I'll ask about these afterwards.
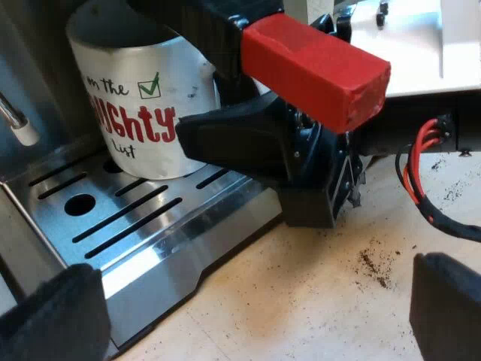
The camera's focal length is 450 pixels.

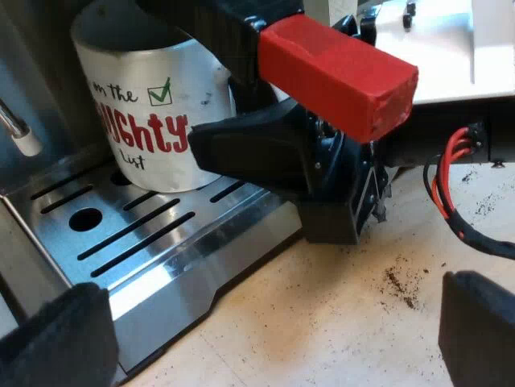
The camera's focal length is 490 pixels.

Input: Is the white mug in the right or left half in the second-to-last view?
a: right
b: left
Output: b
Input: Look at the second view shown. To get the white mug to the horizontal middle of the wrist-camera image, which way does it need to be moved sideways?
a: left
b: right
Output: b
